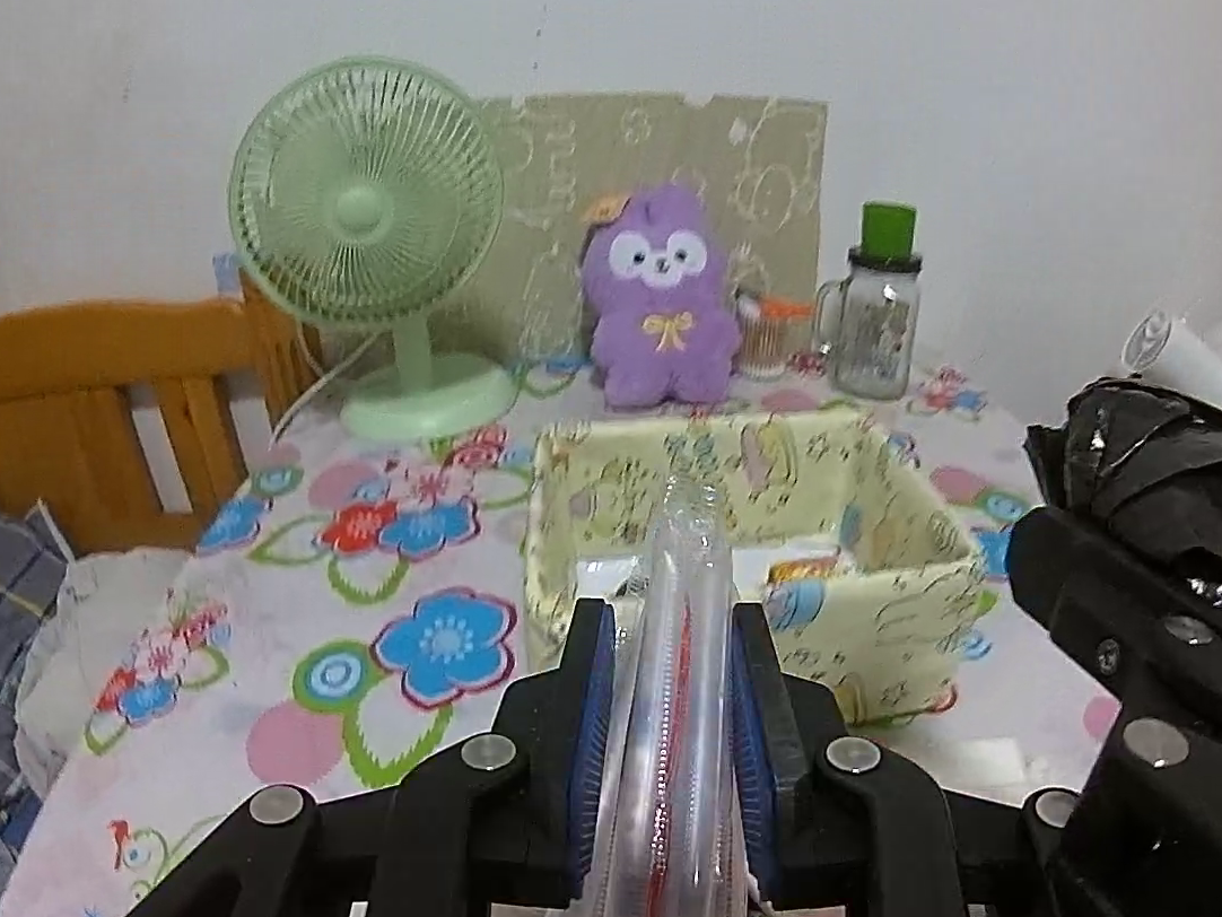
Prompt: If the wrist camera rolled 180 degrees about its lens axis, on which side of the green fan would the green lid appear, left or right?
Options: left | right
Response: left

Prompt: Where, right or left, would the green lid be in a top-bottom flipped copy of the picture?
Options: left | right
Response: right

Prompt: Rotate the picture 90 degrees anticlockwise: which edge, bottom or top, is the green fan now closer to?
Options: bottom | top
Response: bottom

